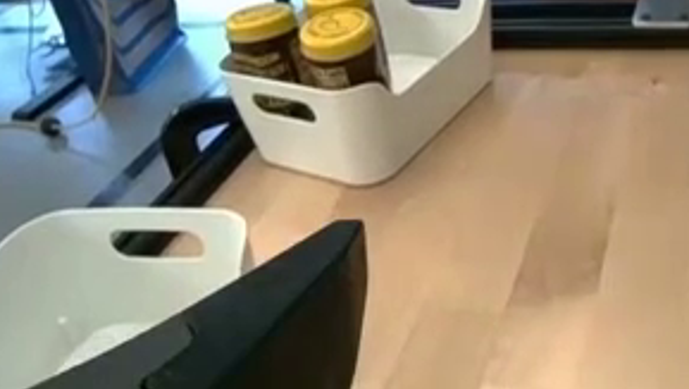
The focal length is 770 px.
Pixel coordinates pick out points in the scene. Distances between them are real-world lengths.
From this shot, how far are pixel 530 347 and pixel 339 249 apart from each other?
32.0 centimetres

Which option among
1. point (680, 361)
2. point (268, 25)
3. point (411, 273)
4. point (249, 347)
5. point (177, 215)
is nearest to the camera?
point (249, 347)

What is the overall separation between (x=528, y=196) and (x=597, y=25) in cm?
21.9

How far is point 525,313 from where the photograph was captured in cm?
41.3

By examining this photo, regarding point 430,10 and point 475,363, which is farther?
point 430,10

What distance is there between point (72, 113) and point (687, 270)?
2707 millimetres

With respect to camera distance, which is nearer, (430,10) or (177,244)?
(177,244)

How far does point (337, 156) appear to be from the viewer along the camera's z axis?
0.538m

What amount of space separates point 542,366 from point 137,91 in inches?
104.43

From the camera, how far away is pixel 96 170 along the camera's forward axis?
2481 millimetres

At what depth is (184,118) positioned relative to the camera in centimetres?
62.2

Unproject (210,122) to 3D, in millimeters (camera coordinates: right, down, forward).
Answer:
(-100, -56, 623)

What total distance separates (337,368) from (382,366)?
1.061ft

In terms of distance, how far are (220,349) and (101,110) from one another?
9.386ft

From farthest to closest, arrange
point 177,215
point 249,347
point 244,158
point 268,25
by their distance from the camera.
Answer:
1. point 244,158
2. point 268,25
3. point 177,215
4. point 249,347

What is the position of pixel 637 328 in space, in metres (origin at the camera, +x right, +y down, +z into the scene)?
(0.150, 0.069, 0.385)

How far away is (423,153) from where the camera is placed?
56.1cm

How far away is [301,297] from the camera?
0.275 feet

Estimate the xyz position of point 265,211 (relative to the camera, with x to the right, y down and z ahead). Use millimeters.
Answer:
(-51, 11, 550)

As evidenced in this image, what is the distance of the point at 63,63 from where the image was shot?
10.350 feet

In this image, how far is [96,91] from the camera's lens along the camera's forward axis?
2.907 m

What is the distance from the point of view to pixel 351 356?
0.104 meters

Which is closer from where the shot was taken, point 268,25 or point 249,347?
point 249,347
